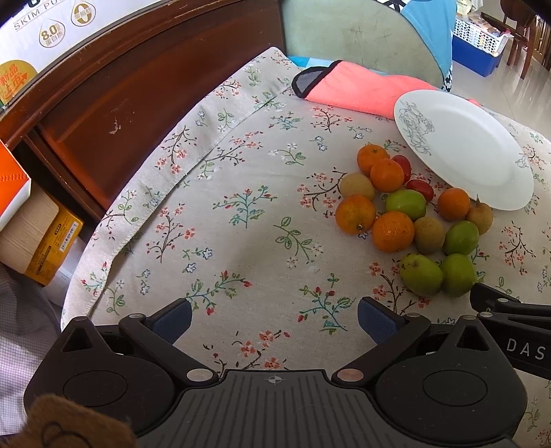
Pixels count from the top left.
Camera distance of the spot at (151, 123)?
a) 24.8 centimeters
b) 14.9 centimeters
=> a
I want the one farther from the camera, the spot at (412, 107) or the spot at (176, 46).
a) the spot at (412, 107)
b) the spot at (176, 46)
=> a
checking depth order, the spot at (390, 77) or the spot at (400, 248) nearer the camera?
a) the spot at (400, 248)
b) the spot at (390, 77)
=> a
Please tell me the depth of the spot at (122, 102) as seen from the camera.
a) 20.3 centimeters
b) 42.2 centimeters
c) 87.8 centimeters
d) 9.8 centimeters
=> a
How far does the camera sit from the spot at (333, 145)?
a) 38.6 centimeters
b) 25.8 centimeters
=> b
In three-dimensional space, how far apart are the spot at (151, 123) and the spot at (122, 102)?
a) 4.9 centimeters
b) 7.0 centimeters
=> a
